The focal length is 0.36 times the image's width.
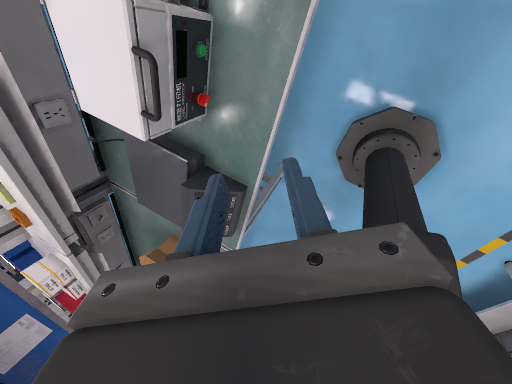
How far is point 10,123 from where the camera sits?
46.0 cm

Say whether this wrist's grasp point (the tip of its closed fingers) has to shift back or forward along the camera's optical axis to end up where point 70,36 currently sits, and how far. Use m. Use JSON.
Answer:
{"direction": "forward", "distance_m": 0.190}

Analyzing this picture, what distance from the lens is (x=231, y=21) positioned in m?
0.423

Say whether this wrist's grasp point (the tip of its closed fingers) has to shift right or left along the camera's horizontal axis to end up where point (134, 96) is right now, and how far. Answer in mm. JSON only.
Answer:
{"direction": "left", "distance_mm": 213}

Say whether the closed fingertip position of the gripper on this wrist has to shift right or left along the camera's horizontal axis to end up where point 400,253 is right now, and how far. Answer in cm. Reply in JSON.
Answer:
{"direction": "right", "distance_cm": 4.1}

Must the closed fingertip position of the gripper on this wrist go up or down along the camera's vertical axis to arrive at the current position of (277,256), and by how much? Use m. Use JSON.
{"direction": "down", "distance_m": 0.032}

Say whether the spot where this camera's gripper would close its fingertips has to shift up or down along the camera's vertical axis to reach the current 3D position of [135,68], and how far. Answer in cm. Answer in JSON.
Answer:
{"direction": "up", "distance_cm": 18.9}

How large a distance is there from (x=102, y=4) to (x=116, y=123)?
0.193 metres

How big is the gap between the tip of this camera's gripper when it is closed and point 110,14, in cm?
34.8

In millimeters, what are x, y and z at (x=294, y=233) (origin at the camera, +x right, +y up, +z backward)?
(331, -356, -1736)

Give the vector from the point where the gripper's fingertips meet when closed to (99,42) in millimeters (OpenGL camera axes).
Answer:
(-251, 229, -171)

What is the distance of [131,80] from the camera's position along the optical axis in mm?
339

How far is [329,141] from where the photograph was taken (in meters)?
1.204

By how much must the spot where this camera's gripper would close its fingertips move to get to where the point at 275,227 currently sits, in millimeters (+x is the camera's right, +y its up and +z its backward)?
(174, -327, -1641)

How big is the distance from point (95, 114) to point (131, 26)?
0.733 feet

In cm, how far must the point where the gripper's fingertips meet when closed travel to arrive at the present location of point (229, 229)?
61.9

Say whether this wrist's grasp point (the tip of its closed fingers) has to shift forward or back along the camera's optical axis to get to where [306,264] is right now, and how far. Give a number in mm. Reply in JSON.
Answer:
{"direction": "back", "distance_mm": 94}

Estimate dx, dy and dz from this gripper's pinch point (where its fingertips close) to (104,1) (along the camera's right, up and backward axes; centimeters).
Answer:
(-21.2, 25.6, -13.0)

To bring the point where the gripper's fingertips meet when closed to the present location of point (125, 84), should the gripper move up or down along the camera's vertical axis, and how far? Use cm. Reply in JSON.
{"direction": "up", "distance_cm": 17.5}

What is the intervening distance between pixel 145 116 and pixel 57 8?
19.9 centimetres
